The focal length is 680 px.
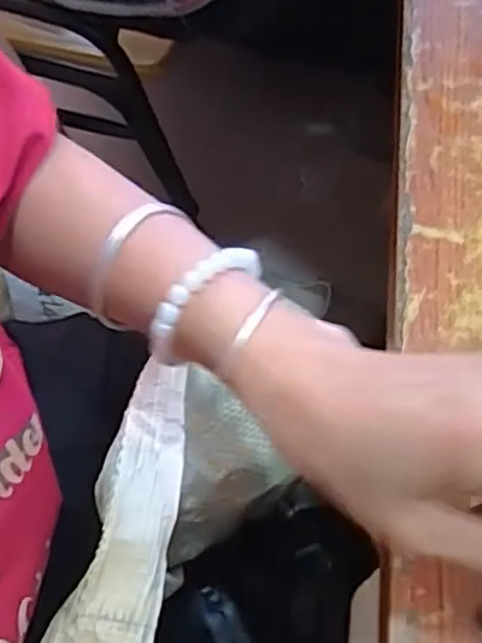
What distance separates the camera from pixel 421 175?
0.365 m

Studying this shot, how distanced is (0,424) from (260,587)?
1.080ft

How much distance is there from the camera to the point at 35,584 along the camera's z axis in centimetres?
29.4

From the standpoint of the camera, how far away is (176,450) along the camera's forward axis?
0.349 metres

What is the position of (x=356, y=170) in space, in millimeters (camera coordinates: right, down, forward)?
(181, -232, 1073)

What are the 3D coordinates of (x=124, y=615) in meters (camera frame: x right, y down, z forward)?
(-0.051, 0.131, 0.296)

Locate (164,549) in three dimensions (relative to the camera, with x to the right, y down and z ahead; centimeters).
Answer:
(-3.6, 10.8, 31.5)

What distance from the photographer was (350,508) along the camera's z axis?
21.3cm

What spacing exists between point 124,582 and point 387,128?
87.9 cm

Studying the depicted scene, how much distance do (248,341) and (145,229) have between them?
7.1cm

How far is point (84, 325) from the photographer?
0.478 meters

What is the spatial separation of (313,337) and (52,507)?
0.141 m

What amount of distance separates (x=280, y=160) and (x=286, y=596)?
0.773 metres

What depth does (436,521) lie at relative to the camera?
7.94 inches

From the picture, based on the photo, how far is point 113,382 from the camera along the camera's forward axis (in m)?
0.446

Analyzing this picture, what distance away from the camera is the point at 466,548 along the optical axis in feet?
0.661

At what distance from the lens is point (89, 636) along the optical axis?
0.955 ft
